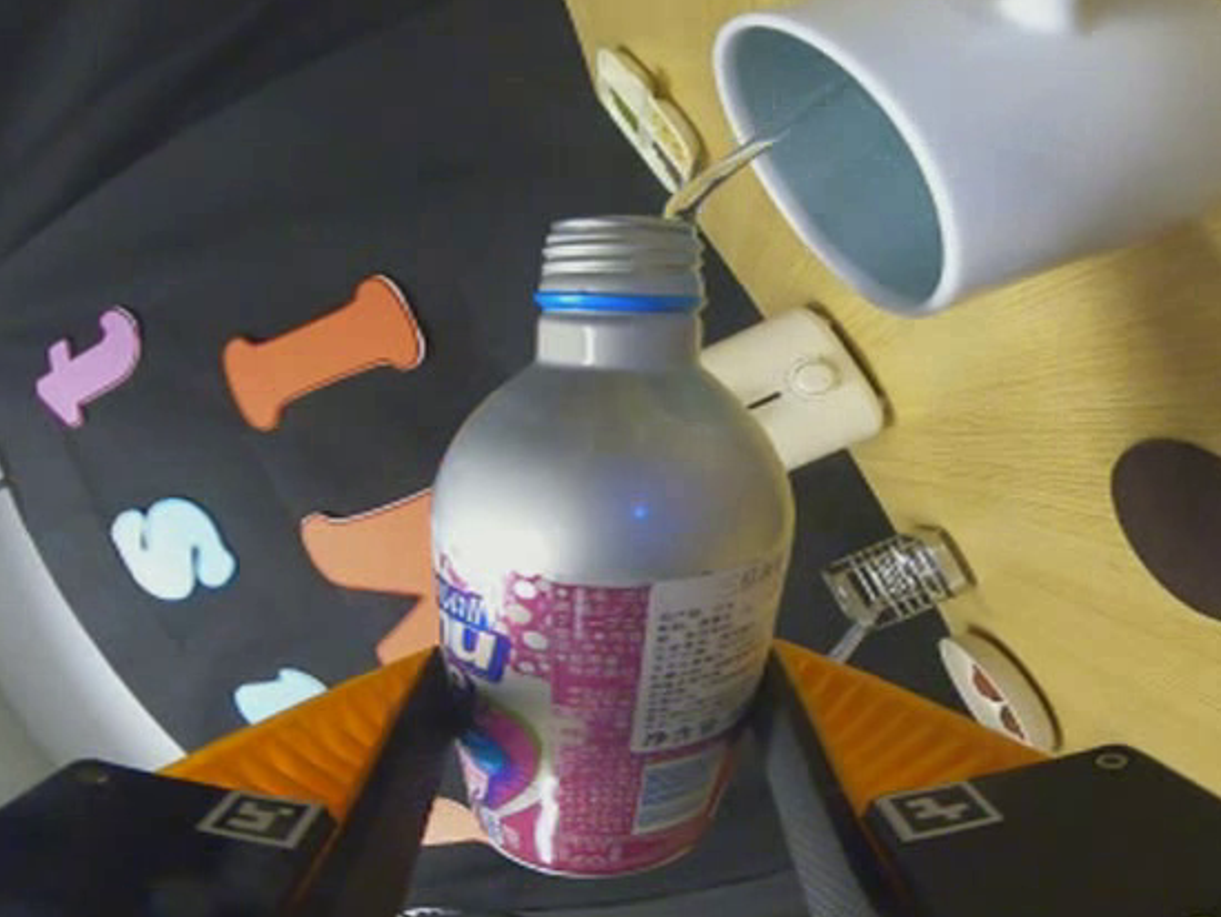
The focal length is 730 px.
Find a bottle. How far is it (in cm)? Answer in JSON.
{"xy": [613, 509], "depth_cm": 10.1}
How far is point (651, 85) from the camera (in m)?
0.512
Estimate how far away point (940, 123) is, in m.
0.084
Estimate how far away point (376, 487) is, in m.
0.927
